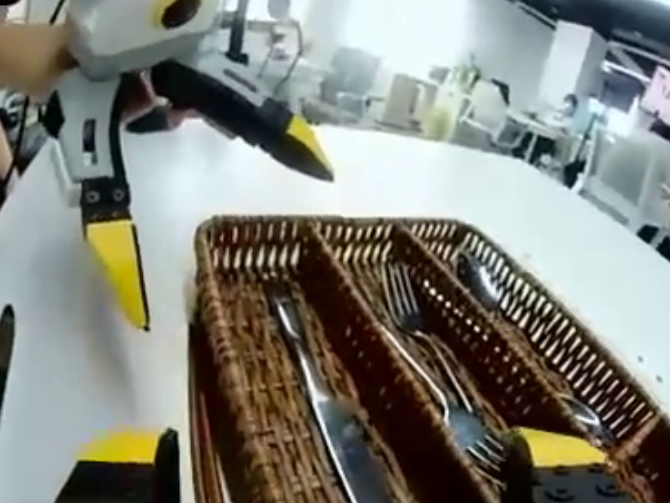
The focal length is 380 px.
Prompt: The knife near x=344, y=438 or the basket near x=276, y=502, farther from camera? Use a full sentence.
Response: Comparing the knife near x=344, y=438 with the basket near x=276, y=502, the object at greater depth is the knife.

Prompt: 0.09 m: is the white table near x=77, y=374 farther than that from the camera?
Response: yes

Prompt: At what distance from the camera does the spoon near x=482, y=280 appear in m? Use a full sentence.
Response: The z-distance from the camera to the spoon near x=482, y=280 is 0.317 m.

Prompt: Please report the distance between the lens and pixel x=351, y=233. Answer in m. Use a full sentence.
Response: The distance between the lens and pixel x=351, y=233 is 0.308 m.

Prompt: How far into the scene is pixel x=596, y=275, counting from the camera in m? Use a full sentence.
Response: The camera is separated from pixel x=596, y=275 by 0.483 m.

